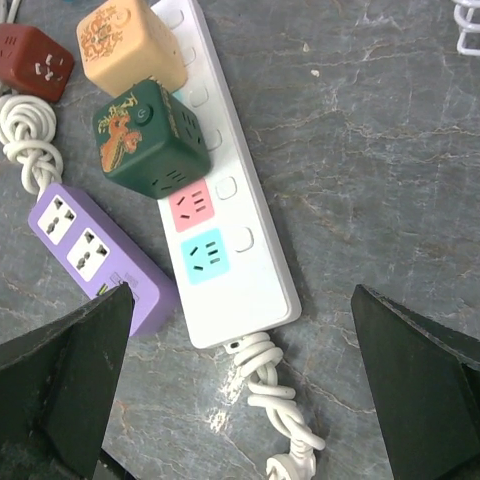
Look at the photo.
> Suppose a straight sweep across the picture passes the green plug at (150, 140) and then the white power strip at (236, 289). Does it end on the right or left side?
right
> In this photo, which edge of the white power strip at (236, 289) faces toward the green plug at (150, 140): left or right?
left
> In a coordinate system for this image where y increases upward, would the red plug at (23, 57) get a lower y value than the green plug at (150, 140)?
no
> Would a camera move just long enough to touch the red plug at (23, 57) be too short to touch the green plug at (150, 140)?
no
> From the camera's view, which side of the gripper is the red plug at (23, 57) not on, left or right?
right
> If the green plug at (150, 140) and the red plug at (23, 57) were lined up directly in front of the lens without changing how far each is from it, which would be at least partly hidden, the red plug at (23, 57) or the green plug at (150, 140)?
the red plug
